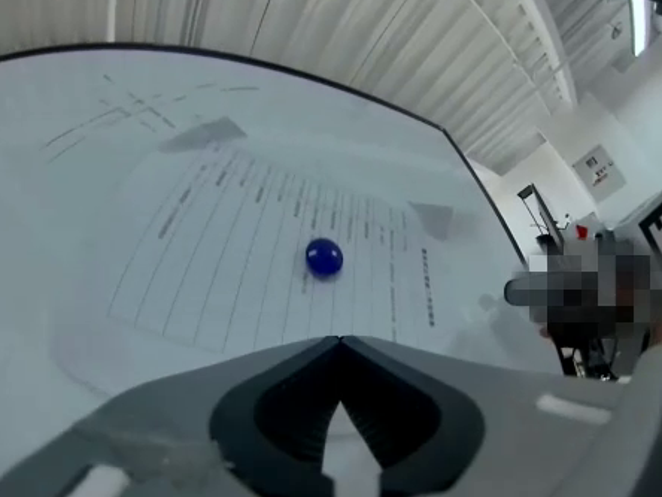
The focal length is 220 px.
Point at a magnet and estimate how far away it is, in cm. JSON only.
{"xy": [322, 260], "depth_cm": 16.0}
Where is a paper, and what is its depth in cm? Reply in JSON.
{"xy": [249, 269], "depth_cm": 13.9}
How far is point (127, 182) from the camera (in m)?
0.13
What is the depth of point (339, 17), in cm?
111.1
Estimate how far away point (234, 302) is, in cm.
12.4
